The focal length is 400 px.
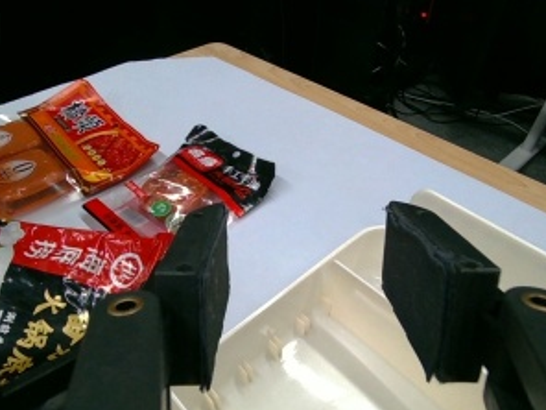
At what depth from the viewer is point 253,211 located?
0.369 m

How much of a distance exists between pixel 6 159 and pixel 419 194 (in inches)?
14.76

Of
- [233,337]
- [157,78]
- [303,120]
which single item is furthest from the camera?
[157,78]

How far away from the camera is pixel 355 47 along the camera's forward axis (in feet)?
5.355

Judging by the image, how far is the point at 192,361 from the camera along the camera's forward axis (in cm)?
7.3

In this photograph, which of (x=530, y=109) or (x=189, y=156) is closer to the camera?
(x=189, y=156)

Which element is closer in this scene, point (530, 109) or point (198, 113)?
point (198, 113)

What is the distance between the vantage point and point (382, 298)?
9.13 inches

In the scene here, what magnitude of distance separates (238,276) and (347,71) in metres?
1.568

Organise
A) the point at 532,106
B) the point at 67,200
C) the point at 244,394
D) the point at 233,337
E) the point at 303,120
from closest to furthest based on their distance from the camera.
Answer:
1. the point at 233,337
2. the point at 244,394
3. the point at 67,200
4. the point at 303,120
5. the point at 532,106

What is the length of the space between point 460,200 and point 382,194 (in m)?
0.075

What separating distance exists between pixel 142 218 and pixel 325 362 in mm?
191

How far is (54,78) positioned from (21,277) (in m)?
1.139

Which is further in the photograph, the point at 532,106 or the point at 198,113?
the point at 532,106

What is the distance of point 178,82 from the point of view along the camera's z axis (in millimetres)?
552

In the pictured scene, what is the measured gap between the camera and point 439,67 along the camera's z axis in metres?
2.011

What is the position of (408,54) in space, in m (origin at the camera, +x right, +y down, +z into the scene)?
(0.658, -0.729, 1.938)

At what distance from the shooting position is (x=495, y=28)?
1414mm

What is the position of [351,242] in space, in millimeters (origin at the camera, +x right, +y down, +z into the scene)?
(53, 26, 273)

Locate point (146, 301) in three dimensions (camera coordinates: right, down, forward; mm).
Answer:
(-22, 17, 68)

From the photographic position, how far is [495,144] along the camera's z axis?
1673 mm

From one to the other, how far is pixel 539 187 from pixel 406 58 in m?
1.695

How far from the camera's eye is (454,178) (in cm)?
41.4
